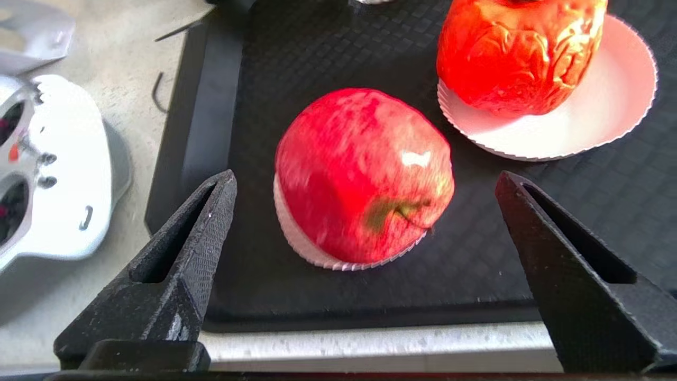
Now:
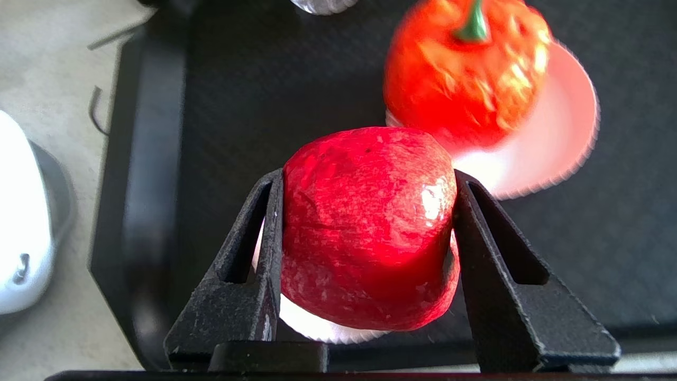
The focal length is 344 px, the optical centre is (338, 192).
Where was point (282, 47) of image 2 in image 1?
[335, 33]
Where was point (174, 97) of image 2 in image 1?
[231, 77]
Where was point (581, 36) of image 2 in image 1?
[636, 13]
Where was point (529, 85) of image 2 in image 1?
[587, 42]
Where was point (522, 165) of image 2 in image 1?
[575, 132]
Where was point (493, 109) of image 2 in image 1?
[550, 64]
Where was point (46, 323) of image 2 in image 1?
[97, 280]
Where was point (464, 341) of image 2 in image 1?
[515, 302]
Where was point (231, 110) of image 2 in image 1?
[284, 89]
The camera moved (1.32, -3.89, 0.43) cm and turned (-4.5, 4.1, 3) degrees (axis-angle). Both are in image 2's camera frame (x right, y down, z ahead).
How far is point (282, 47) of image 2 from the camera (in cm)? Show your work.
Match in image 1: (335, 33)
Lens distortion: small
Without the rotation = (335, 33) rotated by (4.5, -4.1, -3) degrees = (300, -1)
Shift in y = -1 - 47 = -48 px
Pixels from centre = -1 - 192 = -193 px
Depth = (focal length * move down - pixels from centre * move ahead) / shift = (344 * (-3.89) - (-193) * 0.43) / (-48) = (-1338.16 - (-82.99)) / (-48) = -1255.17 / (-48) = 26.1 cm
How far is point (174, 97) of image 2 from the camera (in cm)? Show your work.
Match in image 1: (231, 77)
Lens distortion: small
Without the rotation = (231, 77) rotated by (4.5, -4.1, -3) degrees = (193, 49)
Shift in y = 49 - 97 = -48 px
Pixels from centre = 49 - 192 = -143 px
Depth = (focal length * move down - pixels from centre * move ahead) / shift = (344 * (-3.89) - (-143) * 0.43) / (-48) = (-1338.16 - (-61.49)) / (-48) = -1276.67 / (-48) = 26.6 cm
